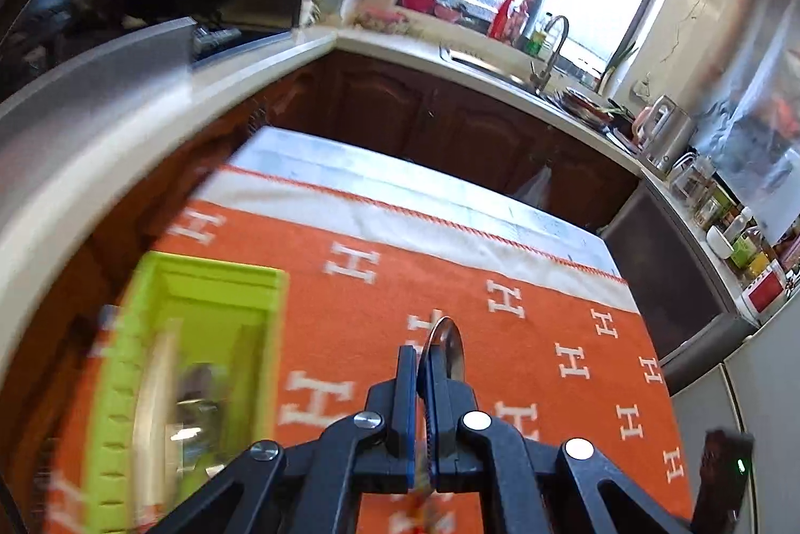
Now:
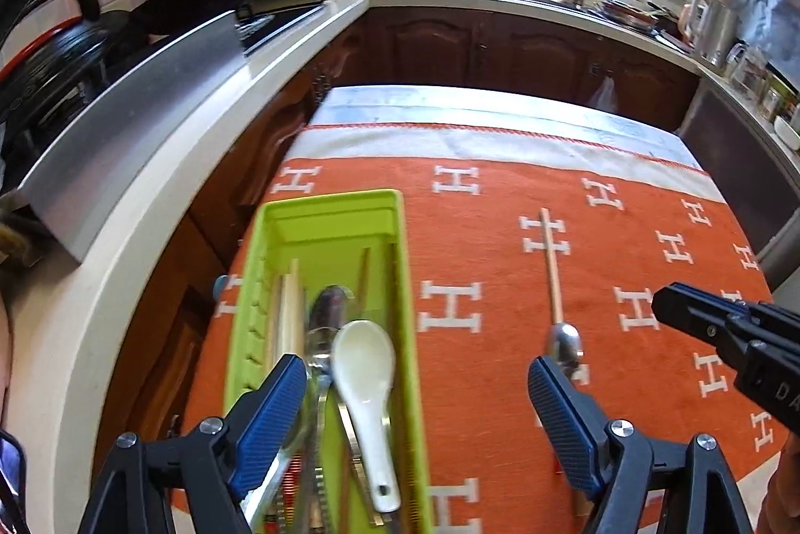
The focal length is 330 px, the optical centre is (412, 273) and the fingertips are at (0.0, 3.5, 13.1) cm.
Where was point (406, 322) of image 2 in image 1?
[262, 416]
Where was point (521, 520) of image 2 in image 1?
out of view
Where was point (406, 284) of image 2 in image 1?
[273, 373]
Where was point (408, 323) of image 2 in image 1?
[265, 417]
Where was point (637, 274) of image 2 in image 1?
[525, 389]
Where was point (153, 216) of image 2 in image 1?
[44, 238]
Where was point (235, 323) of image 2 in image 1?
[103, 375]
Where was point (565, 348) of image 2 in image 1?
[427, 465]
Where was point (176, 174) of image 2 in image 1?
[79, 197]
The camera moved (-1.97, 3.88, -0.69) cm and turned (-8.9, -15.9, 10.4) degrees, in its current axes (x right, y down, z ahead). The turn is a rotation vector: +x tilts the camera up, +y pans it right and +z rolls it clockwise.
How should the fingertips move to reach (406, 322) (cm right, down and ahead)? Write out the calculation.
Same point in image 1: (262, 416)
Lens distortion: too large to triangulate
Estimated depth ≈ 19.7 cm
Right of the camera = (x − centre x) × depth ÷ focal length = (406 − 412) × 19.7 ÷ 330 = -0.4 cm
Down from the camera = (y − centre y) × depth ÷ focal length = (322 − 273) × 19.7 ÷ 330 = 2.9 cm
From the fingertips = (right, down, depth) − fingertips = (-0.4, 2.9, 19.7) − (0.0, 3.5, 13.1) = (-0.4, -0.6, 6.6) cm
If I closed now, would that point be between the fingertips? no
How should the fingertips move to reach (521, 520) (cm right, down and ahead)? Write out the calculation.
Same point in image 1: out of view, so can't triangulate
Estimated depth ≈ 16.2 cm
Right of the camera ≈ 7.1 cm
Down from the camera ≈ 16.1 cm
From the fingertips = (right, down, depth) − fingertips = (7.1, 16.1, 16.2) − (0.0, 3.5, 13.1) = (7.1, 12.6, 3.1) cm
If I closed now, would that point be between the fingertips? no
